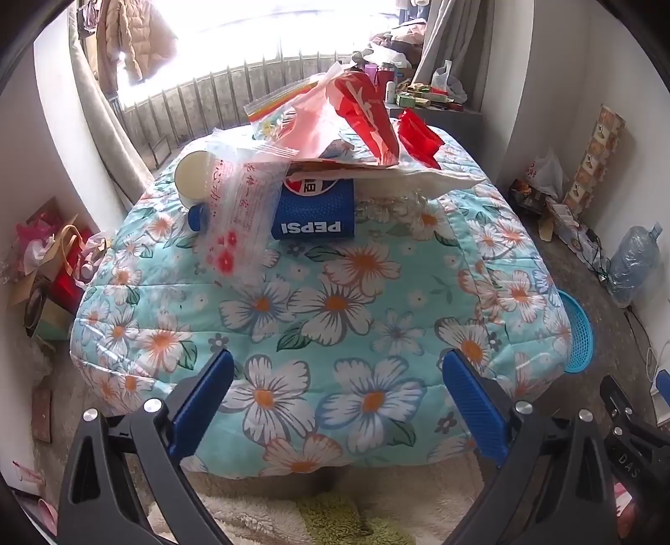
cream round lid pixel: x=191, y=173
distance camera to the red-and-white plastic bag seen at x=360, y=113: 0.17 m.
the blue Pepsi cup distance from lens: 0.21 m.
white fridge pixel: Not in the image.
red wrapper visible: Y.
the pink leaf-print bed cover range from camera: Not in the image.
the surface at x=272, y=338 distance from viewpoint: 0.19 m.
